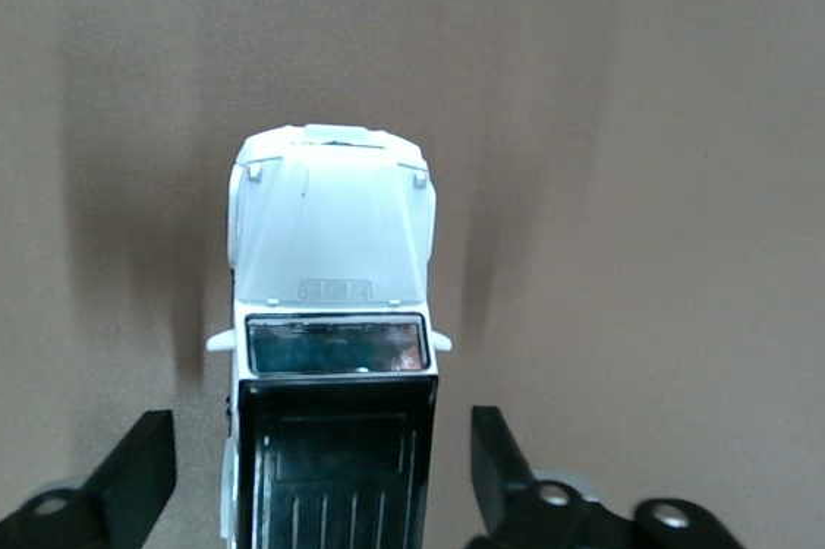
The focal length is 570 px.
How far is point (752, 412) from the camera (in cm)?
19.8
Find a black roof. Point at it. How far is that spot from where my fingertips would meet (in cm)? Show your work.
Where the fingertips would meet: pixel (324, 425), depth ≈ 16.4 cm
Black roof: pixel (334, 461), depth ≈ 11.4 cm
Ahead = object depth - fingertip depth = 11.4 - 16.4 = -5.0 cm
Right of the fingertips ≈ 0.5 cm
Down from the fingertips ≈ -1.2 cm
Distance = sqrt(ahead^2 + right^2 + down^2) = sqrt((-5.0)^2 + 0.5^2 + (-1.2)^2) = 5.2 cm
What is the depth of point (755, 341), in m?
0.192
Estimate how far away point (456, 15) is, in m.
0.153
